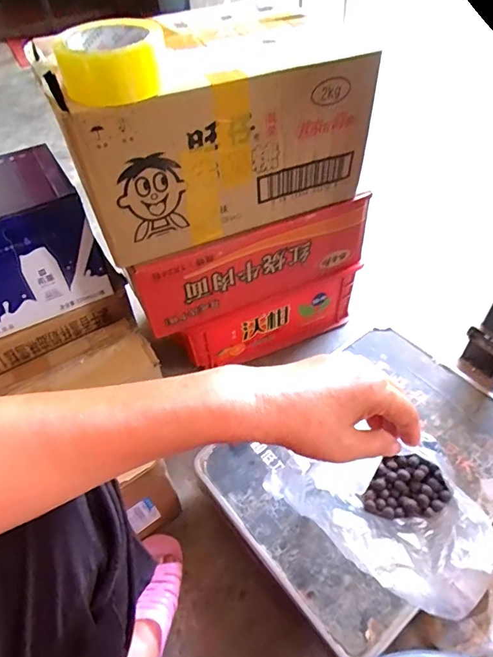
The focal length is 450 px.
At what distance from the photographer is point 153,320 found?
668 mm

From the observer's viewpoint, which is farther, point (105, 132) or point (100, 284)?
point (100, 284)

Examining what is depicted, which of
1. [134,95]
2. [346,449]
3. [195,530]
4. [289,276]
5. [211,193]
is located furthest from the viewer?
[289,276]

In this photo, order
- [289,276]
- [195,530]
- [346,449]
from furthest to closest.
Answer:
1. [289,276]
2. [195,530]
3. [346,449]

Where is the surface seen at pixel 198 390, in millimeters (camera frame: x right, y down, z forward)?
(-29, 37, 267)

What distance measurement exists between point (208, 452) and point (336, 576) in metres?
0.23

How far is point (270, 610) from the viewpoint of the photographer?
588mm

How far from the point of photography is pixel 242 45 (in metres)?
0.56

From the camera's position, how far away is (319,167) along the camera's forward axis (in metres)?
0.61

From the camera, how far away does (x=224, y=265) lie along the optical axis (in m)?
0.65

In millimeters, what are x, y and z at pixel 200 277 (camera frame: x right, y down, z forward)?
(-67, -74, 646)

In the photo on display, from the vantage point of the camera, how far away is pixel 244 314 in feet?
2.48

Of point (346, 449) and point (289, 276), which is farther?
point (289, 276)

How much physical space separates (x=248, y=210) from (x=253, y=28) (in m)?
0.23

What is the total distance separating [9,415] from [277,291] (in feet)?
1.79

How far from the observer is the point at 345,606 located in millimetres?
499

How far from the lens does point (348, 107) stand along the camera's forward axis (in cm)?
56.3

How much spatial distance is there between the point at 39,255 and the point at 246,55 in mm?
375

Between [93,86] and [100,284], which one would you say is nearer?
[93,86]

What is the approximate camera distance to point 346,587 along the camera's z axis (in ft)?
1.67

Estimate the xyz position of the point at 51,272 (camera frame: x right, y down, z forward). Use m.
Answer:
(-0.278, -0.080, 0.634)

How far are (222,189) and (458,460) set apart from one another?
479 mm

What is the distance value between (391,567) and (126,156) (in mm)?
503
